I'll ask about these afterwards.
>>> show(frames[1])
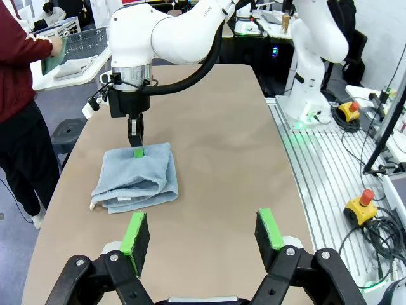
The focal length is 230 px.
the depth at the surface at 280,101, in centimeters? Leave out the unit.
96.9

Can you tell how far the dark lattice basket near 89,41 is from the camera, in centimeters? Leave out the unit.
104.0

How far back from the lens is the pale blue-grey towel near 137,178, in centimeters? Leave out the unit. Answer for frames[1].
50.7

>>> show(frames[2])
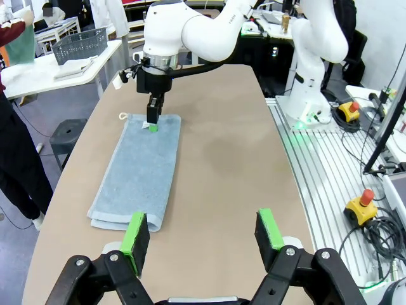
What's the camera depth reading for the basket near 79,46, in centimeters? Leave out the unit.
104.8

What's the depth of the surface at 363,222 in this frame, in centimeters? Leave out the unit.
52.2

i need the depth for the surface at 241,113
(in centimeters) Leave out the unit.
70.0

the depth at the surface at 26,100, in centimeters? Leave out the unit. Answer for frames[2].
257.0

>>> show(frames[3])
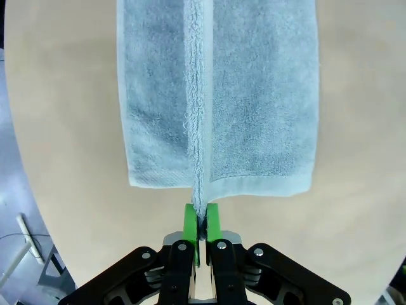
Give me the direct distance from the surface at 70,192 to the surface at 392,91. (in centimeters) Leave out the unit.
37.8

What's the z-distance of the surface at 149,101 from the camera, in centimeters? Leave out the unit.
19.2

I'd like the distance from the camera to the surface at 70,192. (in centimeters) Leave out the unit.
22.5

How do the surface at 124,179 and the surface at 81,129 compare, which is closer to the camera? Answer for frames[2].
surface at 124,179

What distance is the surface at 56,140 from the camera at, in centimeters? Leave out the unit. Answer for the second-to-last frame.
133.2

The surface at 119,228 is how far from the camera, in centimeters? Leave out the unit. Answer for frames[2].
44.1

